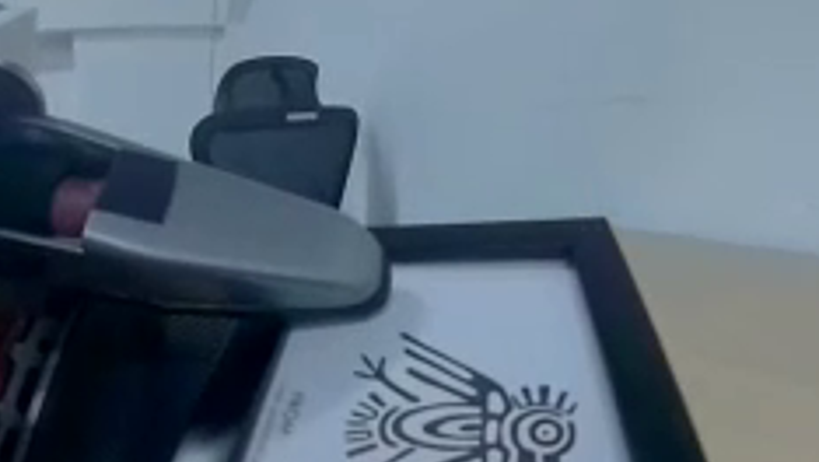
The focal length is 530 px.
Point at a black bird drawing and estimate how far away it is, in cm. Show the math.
Location: (435, 432)
Edge pixels: (348, 434), (575, 434)
Apparent span = 575 - 348 = 227 px
True span ~ 4.7 cm
Distance from the camera = focal length * true span / apparent span = 530 * 4.7 / 227 = 11.0 cm
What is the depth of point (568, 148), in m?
0.961
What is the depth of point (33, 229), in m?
0.112
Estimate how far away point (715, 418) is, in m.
0.326
